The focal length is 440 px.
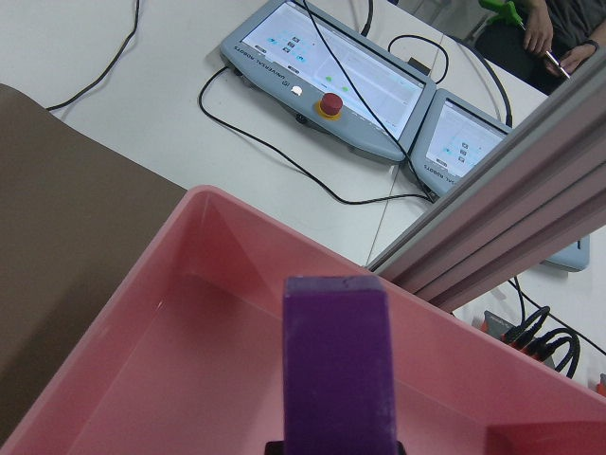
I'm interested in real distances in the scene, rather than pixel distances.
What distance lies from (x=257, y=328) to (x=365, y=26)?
2.106ft

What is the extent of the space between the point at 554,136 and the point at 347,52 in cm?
55.3

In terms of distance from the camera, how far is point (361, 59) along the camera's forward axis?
69.7 centimetres

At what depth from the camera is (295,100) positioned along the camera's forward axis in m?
0.592

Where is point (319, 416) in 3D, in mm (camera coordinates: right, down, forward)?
(4, 51, 120)

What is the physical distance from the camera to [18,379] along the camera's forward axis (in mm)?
267

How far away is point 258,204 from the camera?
1.731 feet

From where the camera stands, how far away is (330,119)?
1.953 ft

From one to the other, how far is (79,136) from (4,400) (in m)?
0.209

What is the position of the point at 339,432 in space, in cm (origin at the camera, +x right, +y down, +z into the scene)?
(1.0, 5.5, 11.9)

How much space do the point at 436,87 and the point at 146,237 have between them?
0.628m

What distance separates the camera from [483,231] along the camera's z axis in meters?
0.252

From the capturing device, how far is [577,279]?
65.6cm

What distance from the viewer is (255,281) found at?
0.317m

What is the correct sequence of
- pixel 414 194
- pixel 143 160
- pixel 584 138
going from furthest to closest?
1. pixel 414 194
2. pixel 143 160
3. pixel 584 138

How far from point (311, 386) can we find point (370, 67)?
65.4cm

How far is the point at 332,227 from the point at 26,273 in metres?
0.337

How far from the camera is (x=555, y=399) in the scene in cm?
29.9

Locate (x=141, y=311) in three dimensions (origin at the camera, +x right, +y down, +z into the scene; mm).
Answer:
(-98, 49, 266)

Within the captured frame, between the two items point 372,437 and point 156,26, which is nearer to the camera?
point 372,437

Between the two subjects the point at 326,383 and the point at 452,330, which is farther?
the point at 452,330

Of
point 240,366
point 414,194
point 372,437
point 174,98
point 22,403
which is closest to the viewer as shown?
point 372,437

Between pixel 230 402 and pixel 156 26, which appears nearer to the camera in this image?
pixel 230 402
